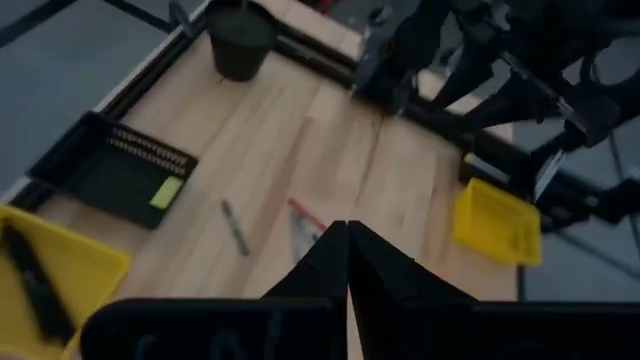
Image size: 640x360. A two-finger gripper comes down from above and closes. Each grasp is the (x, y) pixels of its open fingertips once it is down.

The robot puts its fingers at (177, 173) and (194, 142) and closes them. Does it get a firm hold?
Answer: No

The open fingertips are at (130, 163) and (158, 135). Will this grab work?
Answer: Yes

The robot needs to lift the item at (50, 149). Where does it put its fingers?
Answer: [[103, 151], [153, 132]]

